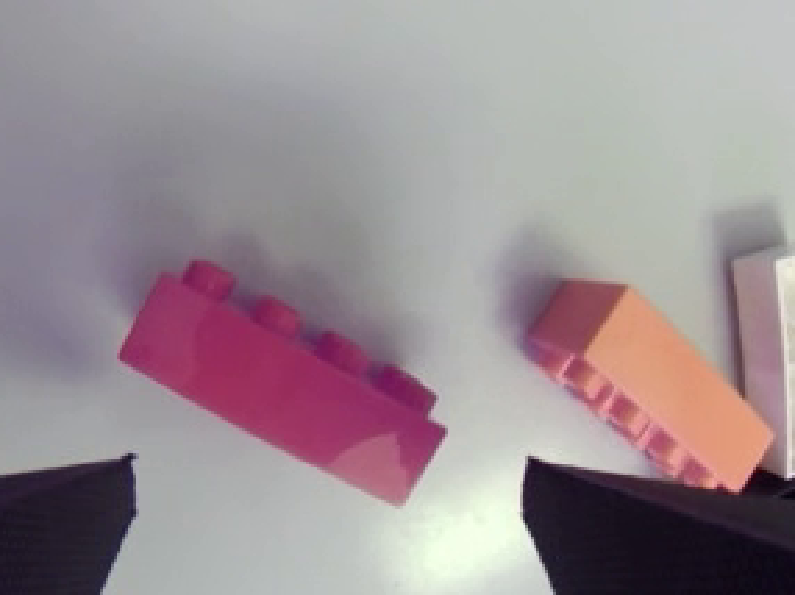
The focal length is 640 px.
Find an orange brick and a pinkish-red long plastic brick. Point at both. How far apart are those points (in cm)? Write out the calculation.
Orange brick: at (612, 348), depth ≈ 12.3 cm
Pinkish-red long plastic brick: at (290, 387), depth ≈ 11.7 cm
Gap in the image plane ≈ 6.6 cm
Depth gap = 12.3 - 11.7 = 0.6 cm
Straight-line distance = √(gap in the image plane² + depth gap²) = √(6.6² + 0.6²) = 6.6 cm
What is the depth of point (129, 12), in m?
0.137
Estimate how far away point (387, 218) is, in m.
0.147
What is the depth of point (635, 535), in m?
0.075
